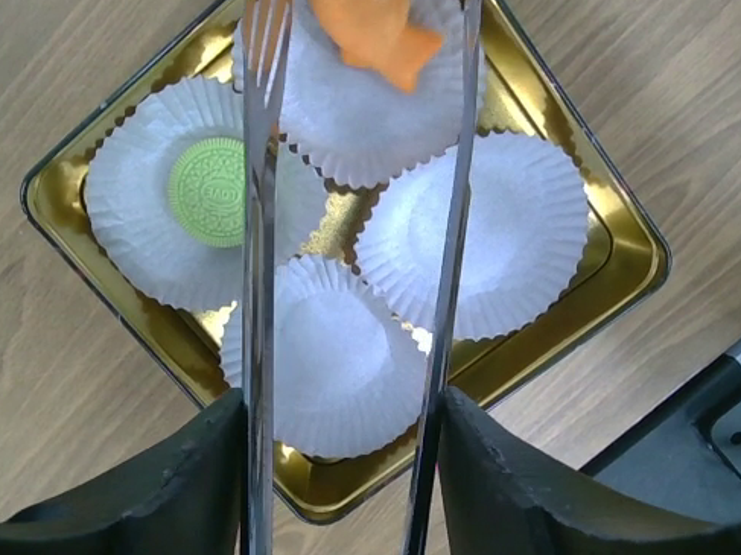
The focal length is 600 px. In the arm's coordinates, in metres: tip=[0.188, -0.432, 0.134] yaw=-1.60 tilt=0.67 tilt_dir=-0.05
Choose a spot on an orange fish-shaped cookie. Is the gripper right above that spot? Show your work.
Orange fish-shaped cookie: at (375, 15)
Spot straight below the gripper: (340, 323)
Error right in the picture ~ 0.013 m
Error up in the picture ~ 0.114 m
Picture right, in the arm's axes = (cos(yaw), sin(yaw)) = (cos(-1.60), sin(-1.60)) = (-0.029, -1.000)
Picture up, in the arm's axes = (-sin(yaw), cos(yaw)) = (1.000, -0.029)
Move = error right * picture right + error up * picture up = 0.013 * (-0.029, -1.000) + 0.114 * (1.000, -0.029) = (0.114, -0.016) m
New position = tip + move = (0.188, -0.432) + (0.114, -0.016) = (0.302, -0.448) m
Length of the move = sqrt(0.114**2 + (-0.016)**2) = 0.115 m
Lined up (within 0.02 m)? 0.115 >= 0.02, so no
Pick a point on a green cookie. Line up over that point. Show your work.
Green cookie: at (210, 192)
Spot straight below the gripper: (340, 323)
Error right in the picture ~ -0.053 m
Error up in the picture ~ 0.054 m
Picture right, in the arm's axes = (cos(yaw), sin(yaw)) = (cos(-1.60), sin(-1.60)) = (-0.029, -1.000)
Picture up, in the arm's axes = (-sin(yaw), cos(yaw)) = (1.000, -0.029)
Move = error right * picture right + error up * picture up = -0.053 * (-0.029, -1.000) + 0.054 * (1.000, -0.029) = (0.056, 0.051) m
New position = tip + move = (0.188, -0.432) + (0.056, 0.051) = (0.244, -0.381) m
Length of the move = sqrt(0.056**2 + 0.051**2) = 0.076 m
Lined up before the move (within 0.02 m)? 0.076 >= 0.02, so no
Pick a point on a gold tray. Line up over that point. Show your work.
Gold tray: at (603, 251)
Spot straight below the gripper: (340, 323)
Error right in the picture ~ 0.109 m
Error up in the picture ~ 0.029 m
Picture right, in the arm's axes = (cos(yaw), sin(yaw)) = (cos(-1.60), sin(-1.60)) = (-0.029, -1.000)
Picture up, in the arm's axes = (-sin(yaw), cos(yaw)) = (1.000, -0.029)
Move = error right * picture right + error up * picture up = 0.109 * (-0.029, -1.000) + 0.029 * (1.000, -0.029) = (0.026, -0.110) m
New position = tip + move = (0.188, -0.432) + (0.026, -0.110) = (0.214, -0.542) m
Length of the move = sqrt(0.026**2 + (-0.110)**2) = 0.113 m
Lined up before the move (within 0.02 m)? 0.113 >= 0.02, so no
